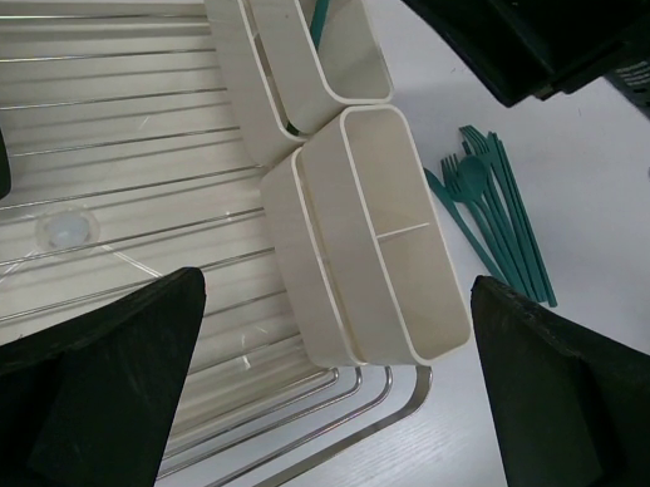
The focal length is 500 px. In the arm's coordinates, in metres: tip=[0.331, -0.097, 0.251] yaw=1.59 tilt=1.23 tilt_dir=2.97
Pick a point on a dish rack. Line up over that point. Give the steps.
Dish rack: pixel (136, 178)
Spot straight below the gripper: (197, 337)
Error right in the image ≈ -0.054 m
Error up in the image ≈ 0.105 m
Image right, in the arm's axes = (cos(yaw), sin(yaw)) = (cos(1.59), sin(1.59)) = (-0.019, 1.000)
Image up, in the arm's axes = (-sin(yaw), cos(yaw)) = (-1.000, -0.019)
Move = error right × image right + error up × image up = -0.054 × (-0.019, 1.000) + 0.105 × (-1.000, -0.019) = (-0.104, -0.056) m
Goal = tip + move = (0.331, -0.097) + (-0.104, -0.056) = (0.227, -0.153) m
Distance to move = √((-0.104)² + (-0.056)²) = 0.118 m
Already lined up (within 0.02 m)? 0.118 ≥ 0.02, so no
